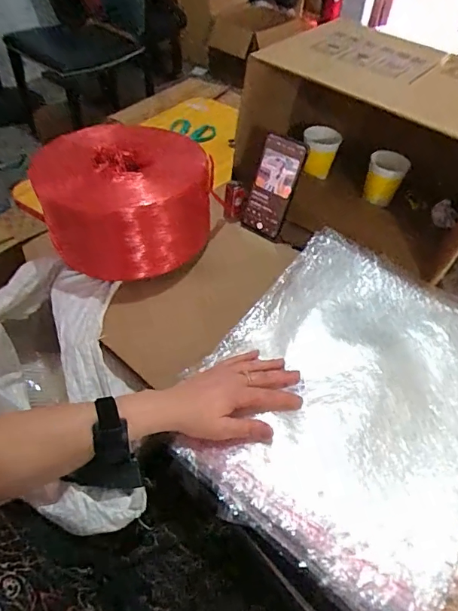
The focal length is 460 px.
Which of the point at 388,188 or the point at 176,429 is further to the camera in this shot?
the point at 388,188

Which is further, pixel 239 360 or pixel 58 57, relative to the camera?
pixel 58 57

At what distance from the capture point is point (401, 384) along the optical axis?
0.583 meters

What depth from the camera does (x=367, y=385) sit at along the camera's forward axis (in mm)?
577

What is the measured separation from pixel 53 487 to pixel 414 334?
504 millimetres

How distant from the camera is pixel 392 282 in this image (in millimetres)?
687

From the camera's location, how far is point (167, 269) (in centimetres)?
68.0

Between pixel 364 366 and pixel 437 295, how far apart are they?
7.34 inches

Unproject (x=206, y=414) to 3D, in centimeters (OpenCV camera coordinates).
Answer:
(-2.5, 12.4, 51.8)

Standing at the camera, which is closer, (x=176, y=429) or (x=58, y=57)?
(x=176, y=429)

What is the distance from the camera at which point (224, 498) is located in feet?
1.620

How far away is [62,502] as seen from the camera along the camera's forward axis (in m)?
0.483

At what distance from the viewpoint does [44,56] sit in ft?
5.948

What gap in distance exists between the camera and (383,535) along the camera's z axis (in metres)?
0.455

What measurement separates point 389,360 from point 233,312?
232mm

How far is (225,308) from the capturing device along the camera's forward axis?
2.262ft

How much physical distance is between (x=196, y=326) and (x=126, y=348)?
10.7 centimetres

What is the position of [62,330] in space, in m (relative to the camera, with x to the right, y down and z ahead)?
(-0.224, 0.033, 0.612)

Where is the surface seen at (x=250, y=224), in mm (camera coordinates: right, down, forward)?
(37, -141, 797)

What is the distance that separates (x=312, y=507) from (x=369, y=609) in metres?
0.099

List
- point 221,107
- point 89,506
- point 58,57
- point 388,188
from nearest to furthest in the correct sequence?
1. point 89,506
2. point 388,188
3. point 221,107
4. point 58,57

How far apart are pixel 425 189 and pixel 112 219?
0.608 meters

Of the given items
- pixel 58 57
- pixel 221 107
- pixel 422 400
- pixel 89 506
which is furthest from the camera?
pixel 58 57
